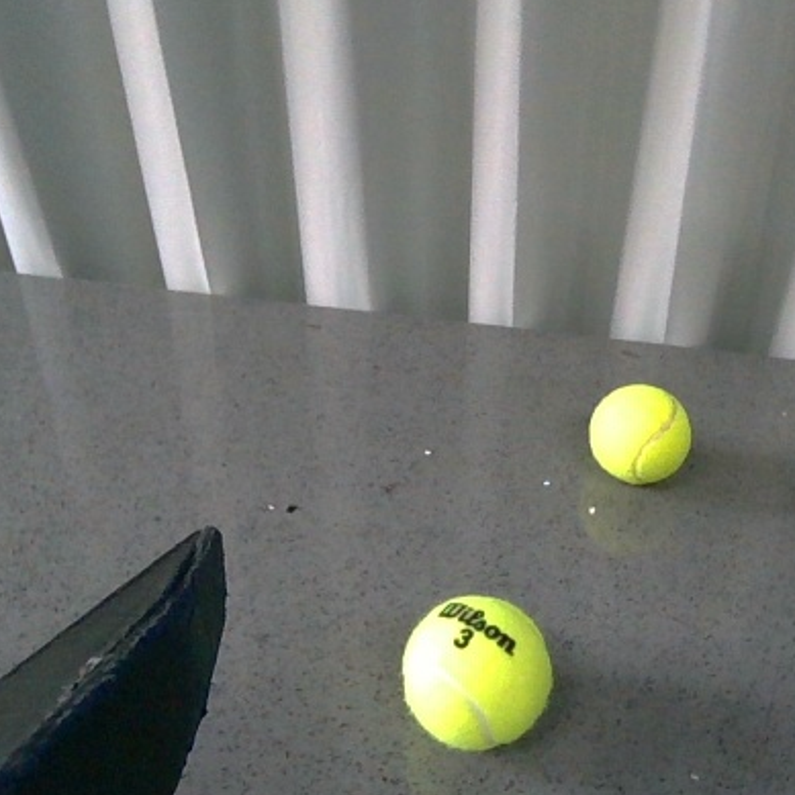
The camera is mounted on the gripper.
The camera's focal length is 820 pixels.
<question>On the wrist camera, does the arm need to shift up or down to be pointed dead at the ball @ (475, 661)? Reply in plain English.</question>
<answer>Down, in its own frame.</answer>
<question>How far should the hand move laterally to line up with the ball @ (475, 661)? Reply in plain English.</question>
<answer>Close to 1 cm left.</answer>
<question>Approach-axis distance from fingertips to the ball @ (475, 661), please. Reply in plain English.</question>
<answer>Approximately 17 cm.</answer>
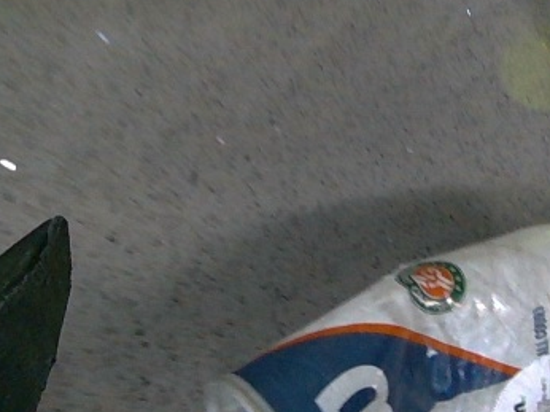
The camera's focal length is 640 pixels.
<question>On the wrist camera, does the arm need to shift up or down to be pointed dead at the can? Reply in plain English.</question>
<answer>Down, in its own frame.</answer>
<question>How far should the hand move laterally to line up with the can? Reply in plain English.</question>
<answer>Close to 4 cm right.</answer>
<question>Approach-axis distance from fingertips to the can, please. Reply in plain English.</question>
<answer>Approximately 7 cm.</answer>
